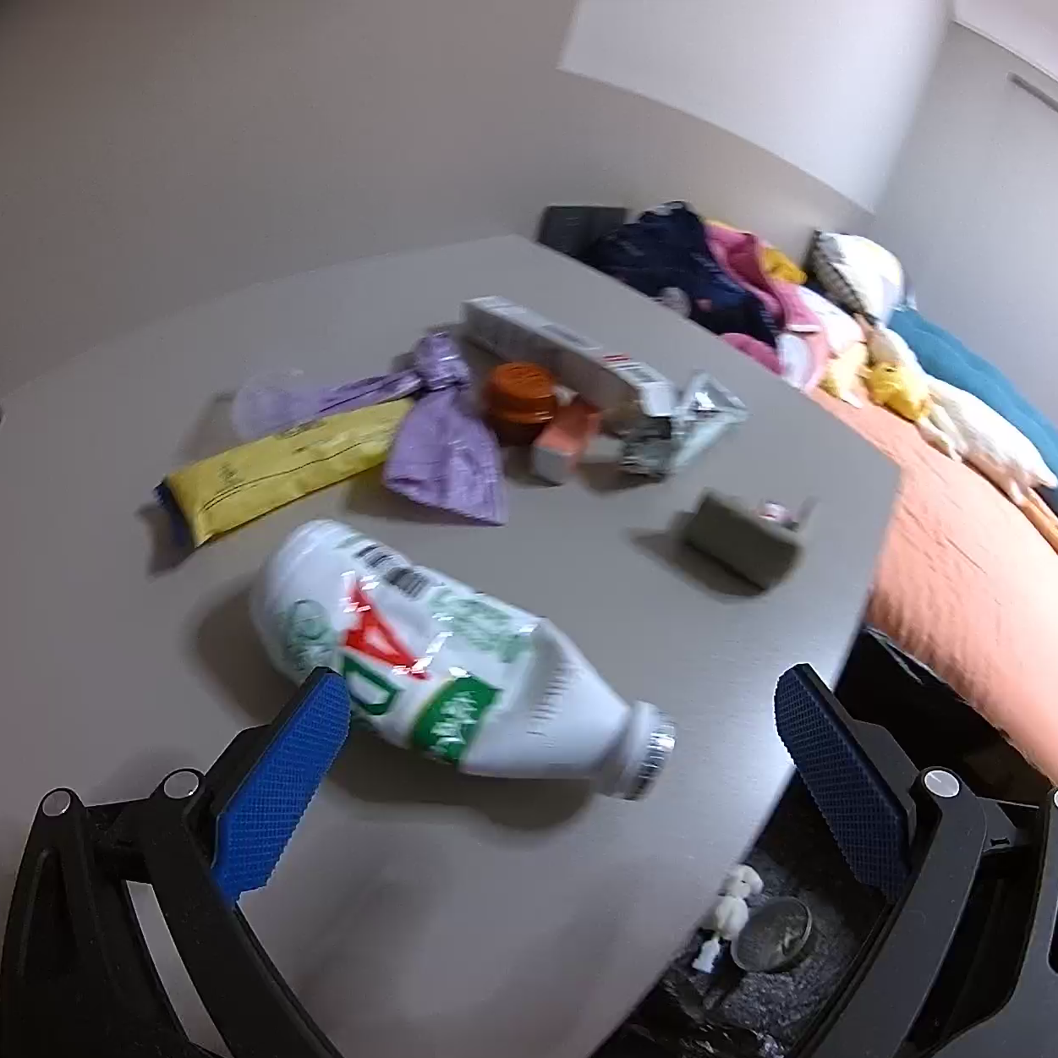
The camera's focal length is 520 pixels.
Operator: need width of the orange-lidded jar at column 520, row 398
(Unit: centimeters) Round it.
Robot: 4 cm
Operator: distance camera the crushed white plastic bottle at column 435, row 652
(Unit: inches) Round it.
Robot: 6 in
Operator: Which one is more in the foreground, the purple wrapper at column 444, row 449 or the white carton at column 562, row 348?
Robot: the purple wrapper
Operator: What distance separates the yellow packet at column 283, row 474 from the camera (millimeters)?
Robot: 200 mm
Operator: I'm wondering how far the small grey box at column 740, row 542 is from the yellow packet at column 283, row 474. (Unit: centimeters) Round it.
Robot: 21 cm
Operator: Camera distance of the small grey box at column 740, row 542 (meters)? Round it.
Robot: 0.25 m
